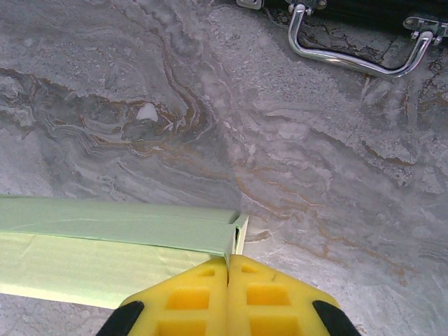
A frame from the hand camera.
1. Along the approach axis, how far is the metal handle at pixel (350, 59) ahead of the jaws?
approx. 0.169 m
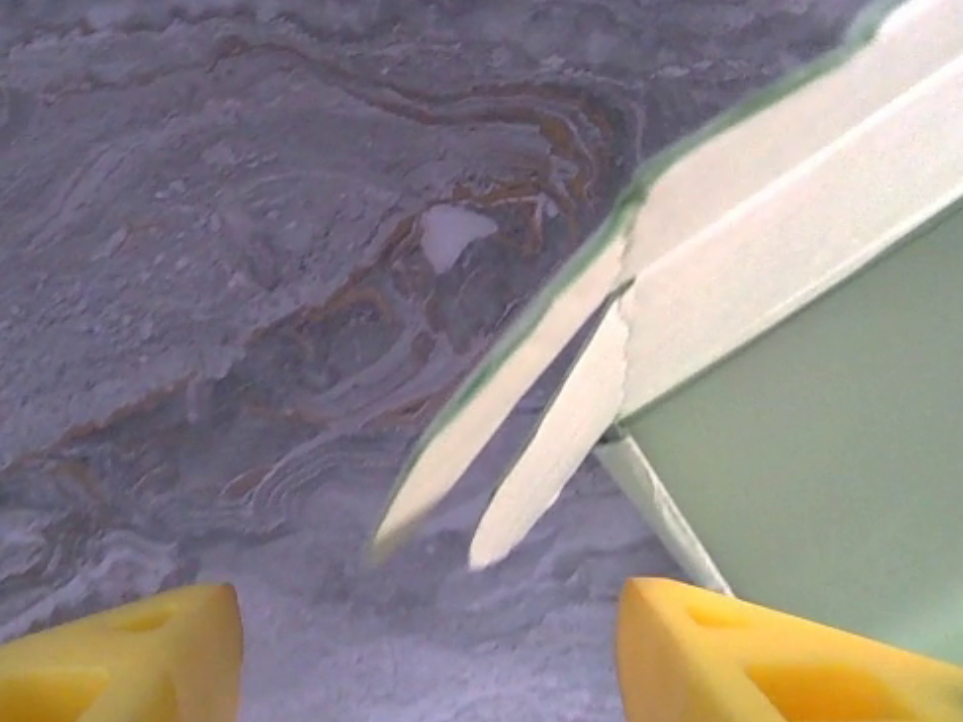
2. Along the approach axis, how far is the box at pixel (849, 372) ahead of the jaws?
approx. 0.113 m
